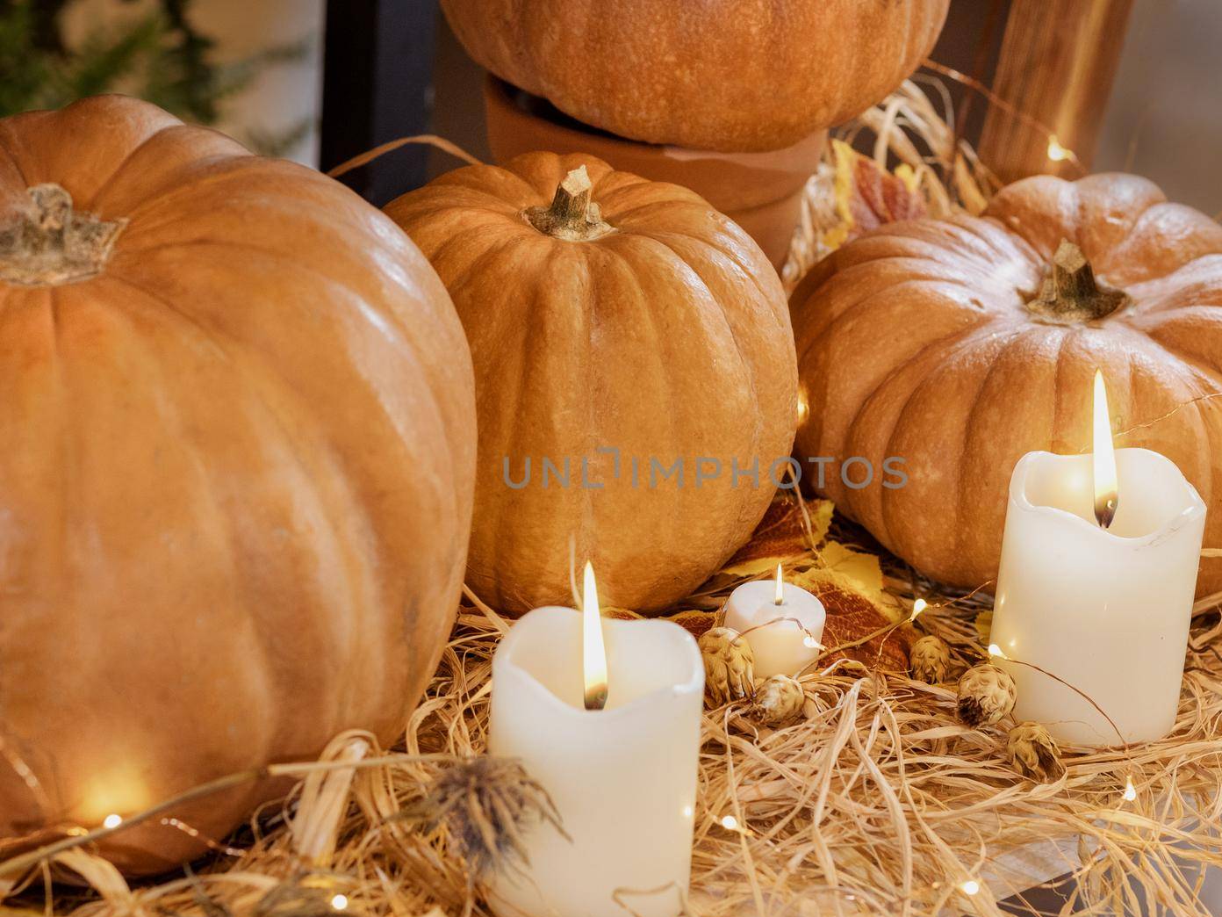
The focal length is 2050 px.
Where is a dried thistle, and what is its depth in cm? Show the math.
Location: (485, 811)
Opposite edges: (391, 818), (559, 814)
Apparent size = √((559 - 391)² + (818 - 814)²) = 168 px
Physical size ≈ 5.6 cm
Depth = focal length × physical size / apparent size = 2050 × 5.6 / 168 = 68.3 cm
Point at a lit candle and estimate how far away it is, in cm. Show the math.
Location: (1097, 588)
Opposite edges: (1092, 745), (1100, 374)
Apparent size = √((1100 - 1092)² + (745 - 374)²) = 371 px
Physical size ≈ 14.9 cm
Depth = focal length × physical size / apparent size = 2050 × 14.9 / 371 = 82.3 cm
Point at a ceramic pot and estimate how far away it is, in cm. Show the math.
Location: (697, 170)
Opposite edges: (486, 111), (798, 201)
Apparent size = √((798 - 486)² + (201 - 111)²) = 325 px
Physical size ≈ 16.2 cm
Depth = focal length × physical size / apparent size = 2050 × 16.2 / 325 = 102.2 cm
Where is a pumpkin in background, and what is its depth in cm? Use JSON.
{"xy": [1039, 343], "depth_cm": 91.8}
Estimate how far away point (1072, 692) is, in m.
0.826
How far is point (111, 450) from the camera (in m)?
0.676
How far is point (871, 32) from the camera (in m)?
0.970
